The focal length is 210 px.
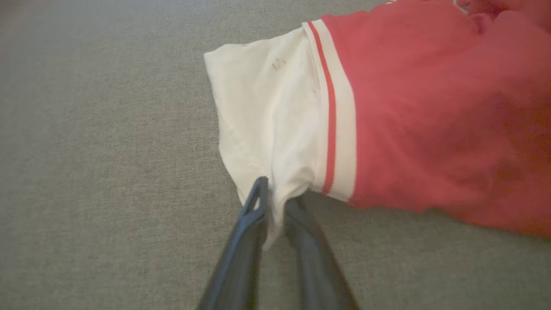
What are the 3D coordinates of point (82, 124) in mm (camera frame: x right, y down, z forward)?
(-138, -28, 144)

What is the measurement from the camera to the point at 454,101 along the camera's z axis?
0.285 feet

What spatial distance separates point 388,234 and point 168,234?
120 mm

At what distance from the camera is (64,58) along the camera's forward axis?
18.3cm

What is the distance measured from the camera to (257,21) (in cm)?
18.7

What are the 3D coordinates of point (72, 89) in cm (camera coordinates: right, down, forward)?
(-16.4, -6.0, 16.1)

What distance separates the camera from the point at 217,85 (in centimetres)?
14.3

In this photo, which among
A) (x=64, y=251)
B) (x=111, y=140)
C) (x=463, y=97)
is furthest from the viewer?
(x=111, y=140)

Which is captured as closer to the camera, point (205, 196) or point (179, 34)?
point (205, 196)

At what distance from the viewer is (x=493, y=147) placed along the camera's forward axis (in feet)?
0.297

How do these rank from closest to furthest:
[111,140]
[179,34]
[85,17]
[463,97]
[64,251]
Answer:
[463,97] < [64,251] < [111,140] < [179,34] < [85,17]

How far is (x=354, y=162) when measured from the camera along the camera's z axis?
9.7 cm

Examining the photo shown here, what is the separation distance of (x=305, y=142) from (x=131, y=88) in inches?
5.63

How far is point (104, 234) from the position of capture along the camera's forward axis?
0.114 meters

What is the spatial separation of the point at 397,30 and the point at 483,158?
0.110 meters

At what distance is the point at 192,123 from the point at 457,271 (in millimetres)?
177

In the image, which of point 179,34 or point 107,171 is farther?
point 179,34

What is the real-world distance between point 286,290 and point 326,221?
1.61 inches

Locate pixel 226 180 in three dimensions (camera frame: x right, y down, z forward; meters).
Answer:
(-0.029, 0.010, 0.124)

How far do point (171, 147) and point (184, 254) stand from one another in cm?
6.6

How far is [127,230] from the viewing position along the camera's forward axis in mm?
115

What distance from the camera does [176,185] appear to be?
12.3 cm

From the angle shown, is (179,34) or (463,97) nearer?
(463,97)
